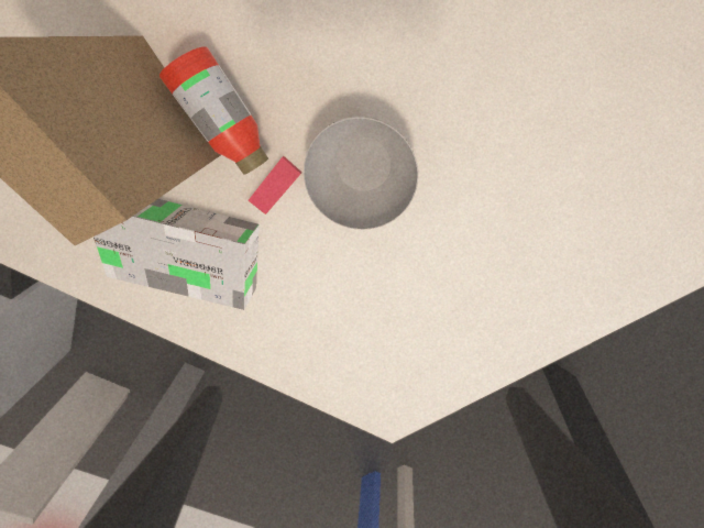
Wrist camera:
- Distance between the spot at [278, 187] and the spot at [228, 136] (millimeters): 79
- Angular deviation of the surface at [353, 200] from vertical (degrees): 47
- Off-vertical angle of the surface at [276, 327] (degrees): 90
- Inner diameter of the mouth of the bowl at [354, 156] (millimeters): 104
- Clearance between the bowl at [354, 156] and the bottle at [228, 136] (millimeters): 42
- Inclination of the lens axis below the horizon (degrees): 53
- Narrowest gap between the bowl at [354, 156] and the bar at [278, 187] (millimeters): 27
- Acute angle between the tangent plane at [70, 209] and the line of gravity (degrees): 90
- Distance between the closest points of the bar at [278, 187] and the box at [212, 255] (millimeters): 20
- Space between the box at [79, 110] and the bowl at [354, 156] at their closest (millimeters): 98
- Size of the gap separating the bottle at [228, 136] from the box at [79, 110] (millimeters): 10
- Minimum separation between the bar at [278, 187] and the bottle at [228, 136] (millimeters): 12
